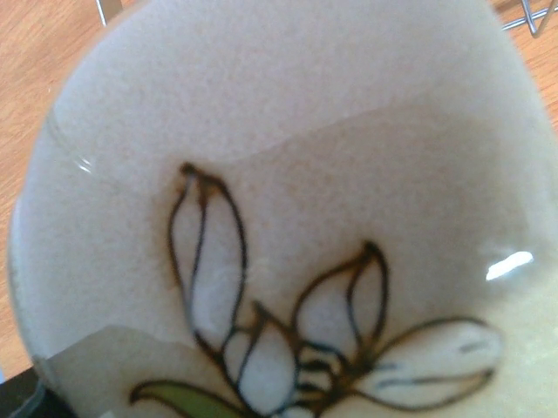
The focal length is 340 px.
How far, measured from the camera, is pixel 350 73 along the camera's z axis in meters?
0.279

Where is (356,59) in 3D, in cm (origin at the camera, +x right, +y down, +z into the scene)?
(6.5, -12.0, 27.8)

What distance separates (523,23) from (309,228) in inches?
7.18

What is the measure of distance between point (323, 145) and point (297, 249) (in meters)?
0.088

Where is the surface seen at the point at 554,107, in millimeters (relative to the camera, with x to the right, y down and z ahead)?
(146, -52, 177)

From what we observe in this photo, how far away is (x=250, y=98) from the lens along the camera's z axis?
0.951 feet

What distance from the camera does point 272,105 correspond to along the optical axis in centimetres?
28.7

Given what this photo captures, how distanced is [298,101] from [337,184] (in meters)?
0.077

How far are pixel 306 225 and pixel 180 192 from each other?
0.109 m

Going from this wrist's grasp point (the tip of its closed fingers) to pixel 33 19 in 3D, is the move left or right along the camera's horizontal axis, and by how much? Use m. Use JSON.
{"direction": "left", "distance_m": 0.203}

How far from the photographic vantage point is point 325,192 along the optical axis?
0.909 ft

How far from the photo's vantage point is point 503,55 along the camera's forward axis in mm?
263

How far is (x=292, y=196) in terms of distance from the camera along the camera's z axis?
28.0cm

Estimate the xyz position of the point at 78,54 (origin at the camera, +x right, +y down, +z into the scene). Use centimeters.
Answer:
(-15.8, -12.2, 27.0)

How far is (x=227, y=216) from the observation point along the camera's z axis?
28.3cm

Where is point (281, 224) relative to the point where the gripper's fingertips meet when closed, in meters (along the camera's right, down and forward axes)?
(0.003, -0.019, 0.183)

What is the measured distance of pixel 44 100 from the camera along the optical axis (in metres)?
0.285

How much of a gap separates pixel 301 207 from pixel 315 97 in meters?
0.093

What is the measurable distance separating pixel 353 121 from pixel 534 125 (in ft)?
0.447

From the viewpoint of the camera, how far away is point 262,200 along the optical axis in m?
0.282

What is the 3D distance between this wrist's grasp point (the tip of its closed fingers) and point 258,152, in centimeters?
20.9
